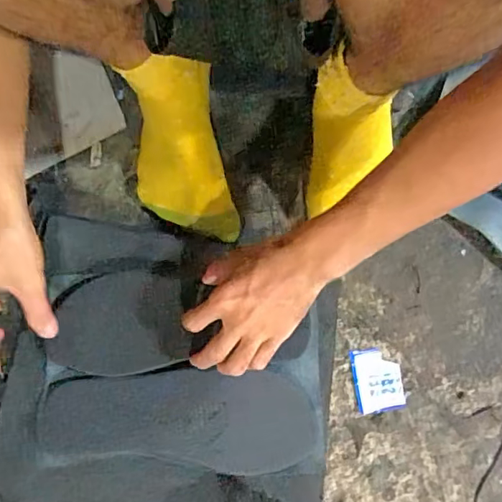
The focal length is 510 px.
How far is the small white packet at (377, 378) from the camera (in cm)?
53.8
